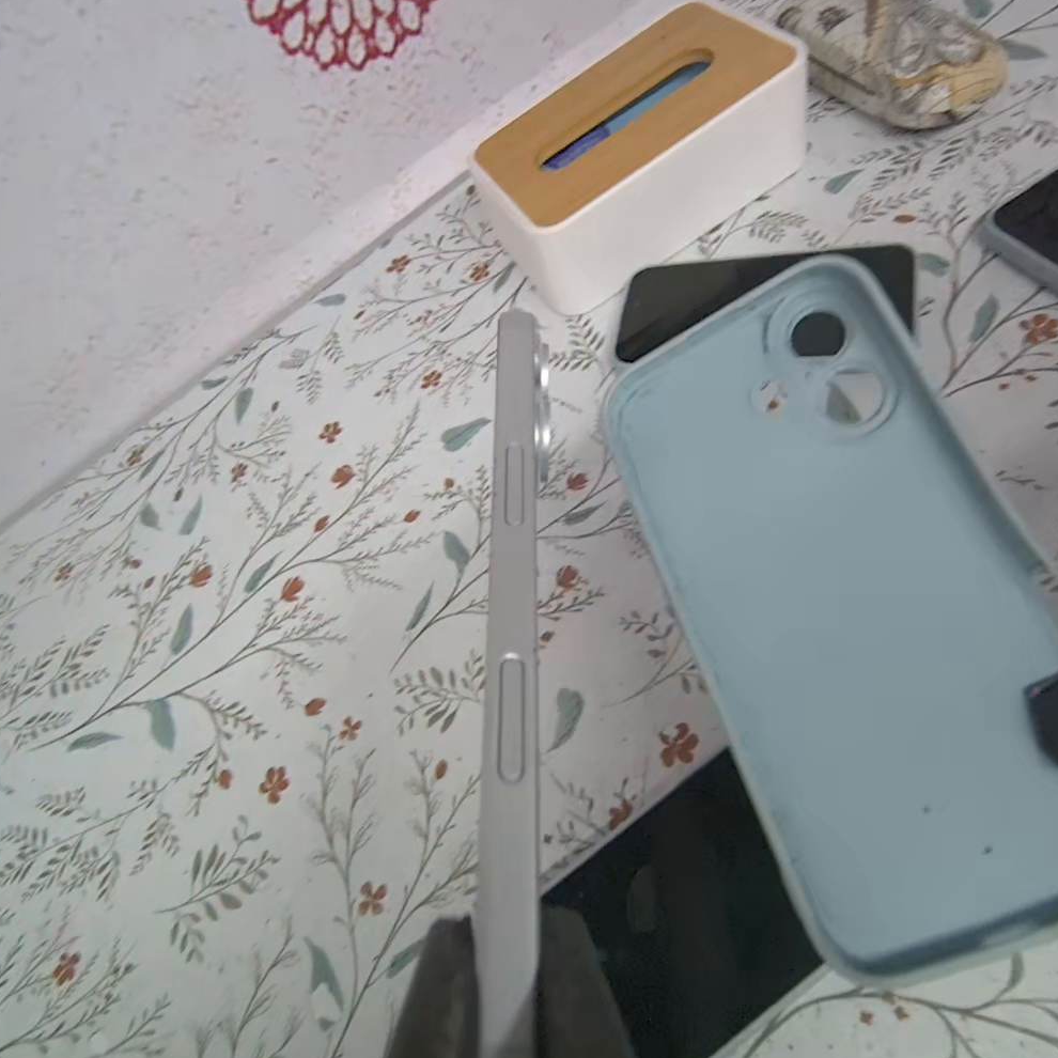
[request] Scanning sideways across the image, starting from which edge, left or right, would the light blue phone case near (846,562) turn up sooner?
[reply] right
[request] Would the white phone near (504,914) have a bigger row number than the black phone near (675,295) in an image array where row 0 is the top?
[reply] yes
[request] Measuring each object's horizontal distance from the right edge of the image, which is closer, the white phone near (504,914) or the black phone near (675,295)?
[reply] the black phone
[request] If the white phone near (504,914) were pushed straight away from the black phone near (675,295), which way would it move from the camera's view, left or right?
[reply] left
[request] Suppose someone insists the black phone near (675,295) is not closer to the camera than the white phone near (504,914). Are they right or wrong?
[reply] right
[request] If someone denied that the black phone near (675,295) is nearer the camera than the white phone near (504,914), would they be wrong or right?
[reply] right
